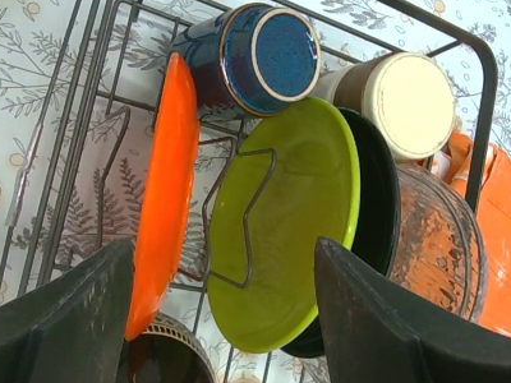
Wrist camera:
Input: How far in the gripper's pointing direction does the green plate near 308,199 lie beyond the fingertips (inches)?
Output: That'd be 3.1 inches.
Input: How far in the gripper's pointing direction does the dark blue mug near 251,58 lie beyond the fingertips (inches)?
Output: That'd be 5.3 inches.
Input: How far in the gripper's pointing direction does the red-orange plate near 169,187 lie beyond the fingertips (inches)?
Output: That'd be 2.2 inches.
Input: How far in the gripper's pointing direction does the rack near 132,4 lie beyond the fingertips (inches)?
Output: That'd be 8.8 inches.
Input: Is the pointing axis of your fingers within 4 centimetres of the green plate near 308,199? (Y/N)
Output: N
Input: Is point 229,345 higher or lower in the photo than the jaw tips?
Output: In the photo, point 229,345 appears lower than the jaw tips.
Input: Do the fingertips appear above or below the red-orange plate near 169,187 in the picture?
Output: In the picture, the fingertips are below the red-orange plate near 169,187.
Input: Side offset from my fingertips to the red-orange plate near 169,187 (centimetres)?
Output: Something like 2.4 centimetres to the left.
